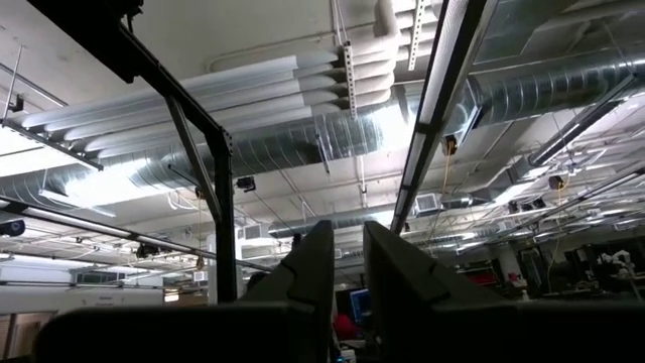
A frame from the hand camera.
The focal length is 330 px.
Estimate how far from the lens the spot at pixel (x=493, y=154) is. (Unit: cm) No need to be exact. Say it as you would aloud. Four hundred sixty-two centimetres
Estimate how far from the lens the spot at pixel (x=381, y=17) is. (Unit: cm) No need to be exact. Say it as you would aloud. One hundred eighty-seven centimetres
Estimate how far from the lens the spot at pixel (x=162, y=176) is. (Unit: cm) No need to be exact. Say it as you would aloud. Two hundred eighty-eight centimetres
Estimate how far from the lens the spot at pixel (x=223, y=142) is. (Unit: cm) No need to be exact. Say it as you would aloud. Eighty-three centimetres
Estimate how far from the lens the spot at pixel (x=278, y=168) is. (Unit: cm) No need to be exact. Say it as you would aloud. Three hundred two centimetres
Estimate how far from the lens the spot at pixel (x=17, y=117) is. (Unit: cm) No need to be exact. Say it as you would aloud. One hundred ninety-five centimetres
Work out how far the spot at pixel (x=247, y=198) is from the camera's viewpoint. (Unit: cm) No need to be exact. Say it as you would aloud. Four hundred seventy-nine centimetres
